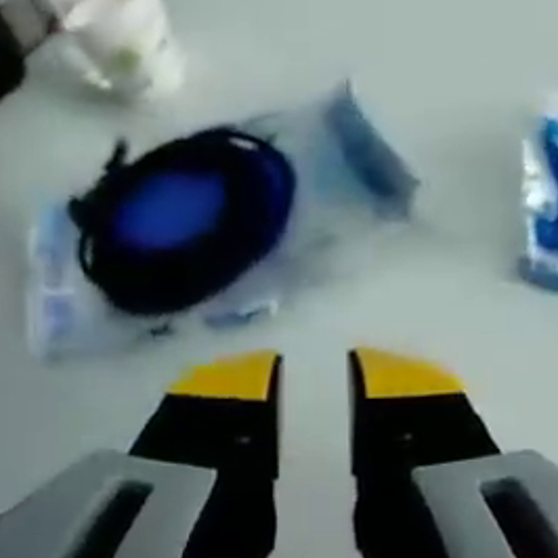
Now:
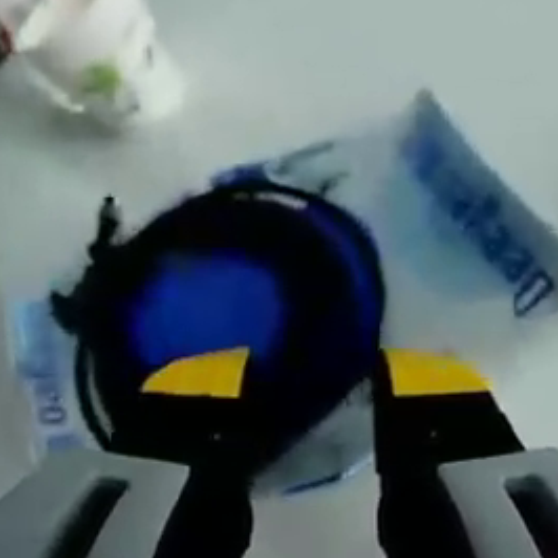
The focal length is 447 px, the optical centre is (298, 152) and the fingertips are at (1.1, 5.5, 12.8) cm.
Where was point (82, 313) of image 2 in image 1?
[88, 213]
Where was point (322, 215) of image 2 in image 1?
[264, 154]
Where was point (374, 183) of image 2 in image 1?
[302, 136]
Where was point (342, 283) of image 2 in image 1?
[266, 194]
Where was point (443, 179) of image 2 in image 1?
[342, 133]
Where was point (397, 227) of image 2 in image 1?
[311, 163]
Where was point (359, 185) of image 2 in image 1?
[292, 137]
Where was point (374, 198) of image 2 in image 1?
[300, 145]
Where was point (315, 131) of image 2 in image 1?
[274, 103]
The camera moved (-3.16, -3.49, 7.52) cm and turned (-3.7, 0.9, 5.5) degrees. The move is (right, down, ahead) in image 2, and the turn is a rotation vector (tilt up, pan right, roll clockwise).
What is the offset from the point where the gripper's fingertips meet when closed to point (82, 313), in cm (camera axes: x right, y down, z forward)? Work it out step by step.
Same point in image 1: (88, 213)
Lens distortion: too large to triangulate
Estimated depth ≈ 15.3 cm
Right of the camera ≈ -8.5 cm
Down from the camera ≈ 6.3 cm
From the fingertips = (right, down, depth) − fingertips = (-8.5, 6.3, 15.3) − (1.1, 5.5, 12.8) = (-9.6, 0.8, 2.5) cm
Would the fingertips close on that exact spot? no
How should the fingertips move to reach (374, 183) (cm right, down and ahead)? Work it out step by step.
Same point in image 1: (302, 136)
Lens distortion: small
Without the rotation = (302, 136) rotated by (3.7, -0.9, -5.5) degrees = (292, 107)
Parallax in x = 292 − 374 = -82 px
Pixels from centre = 292 − 298 = -6 px
Depth = (focal length × move right − pixels from centre × move ahead) / parallax = (447 × (-3.16) − (-6) × 7.52) / (-82) = (-1412.52 − (-45.12)) / (-82) = -1367.4 / (-82) = 16.7 cm
Right of the camera = (x − centre x) × depth / focal length = (374 − 298) × 16.7 / 447 = 2.8 cm
Down from the camera = (y − centre y) × depth / focal length = (183 − 152) × 16.7 / 447 = 1.2 cm
From the fingertips = (right, down, depth) − fingertips = (2.8, 1.2, 16.7) − (1.1, 5.5, 12.8) = (1.7, -4.3, 3.9) cm
Would the fingertips close on that exact spot? no
